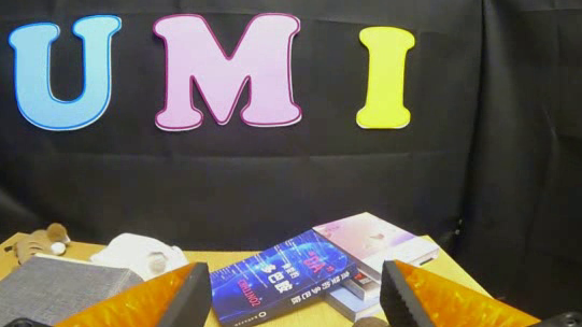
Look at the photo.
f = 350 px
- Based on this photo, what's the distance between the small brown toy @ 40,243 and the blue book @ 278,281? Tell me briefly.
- approx 59.9 centimetres
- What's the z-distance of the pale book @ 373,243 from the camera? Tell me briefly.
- Around 68.2 centimetres.
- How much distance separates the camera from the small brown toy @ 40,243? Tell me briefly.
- 69.3 centimetres.
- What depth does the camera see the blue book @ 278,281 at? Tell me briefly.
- 60.3 centimetres from the camera.
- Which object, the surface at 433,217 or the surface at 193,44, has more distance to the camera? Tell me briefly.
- I think the surface at 433,217.
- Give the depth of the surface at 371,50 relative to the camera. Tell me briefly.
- Its depth is about 85.8 centimetres.
